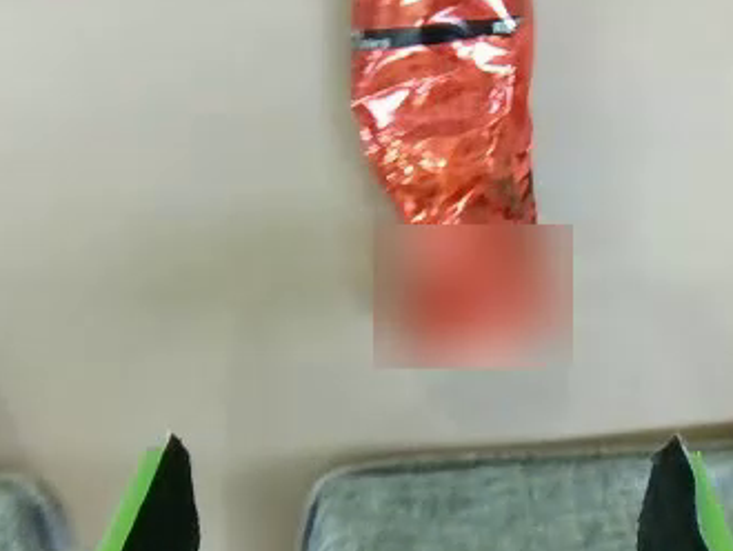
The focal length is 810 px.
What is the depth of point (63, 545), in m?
0.274
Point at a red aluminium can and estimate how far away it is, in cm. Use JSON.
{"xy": [440, 83], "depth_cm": 22.4}
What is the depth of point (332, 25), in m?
0.252
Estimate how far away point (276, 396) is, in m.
0.280
